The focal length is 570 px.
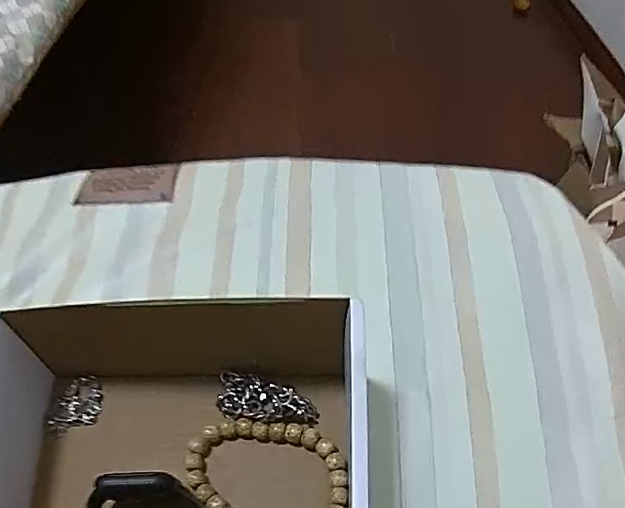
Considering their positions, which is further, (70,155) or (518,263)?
(70,155)

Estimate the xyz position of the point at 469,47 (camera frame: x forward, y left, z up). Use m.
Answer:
(1.343, -0.383, 0.544)

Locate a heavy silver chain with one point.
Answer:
(265,400)

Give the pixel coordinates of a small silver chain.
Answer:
[77,401]

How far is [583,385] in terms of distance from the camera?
0.920 feet

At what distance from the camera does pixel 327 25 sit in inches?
55.74

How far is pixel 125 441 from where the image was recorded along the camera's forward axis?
274 millimetres

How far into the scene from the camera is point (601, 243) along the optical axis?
32.9cm

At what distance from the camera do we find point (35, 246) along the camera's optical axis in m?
0.36

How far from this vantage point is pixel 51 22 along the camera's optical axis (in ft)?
2.24

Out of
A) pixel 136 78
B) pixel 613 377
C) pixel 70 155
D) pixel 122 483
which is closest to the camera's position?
pixel 122 483

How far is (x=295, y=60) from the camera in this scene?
4.287 feet

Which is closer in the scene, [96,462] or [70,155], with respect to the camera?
[96,462]

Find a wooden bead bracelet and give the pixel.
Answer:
(336, 479)

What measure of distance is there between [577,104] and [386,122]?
1.551 feet

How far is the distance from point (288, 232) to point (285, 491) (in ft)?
0.53

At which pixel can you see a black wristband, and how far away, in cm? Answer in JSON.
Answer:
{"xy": [141, 484], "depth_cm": 22.8}

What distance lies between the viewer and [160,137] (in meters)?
1.15

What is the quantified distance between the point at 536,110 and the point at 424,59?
0.958 feet

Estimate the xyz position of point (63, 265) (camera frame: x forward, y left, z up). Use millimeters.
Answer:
(350, 163, -1)

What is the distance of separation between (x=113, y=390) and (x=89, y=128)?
1046 millimetres
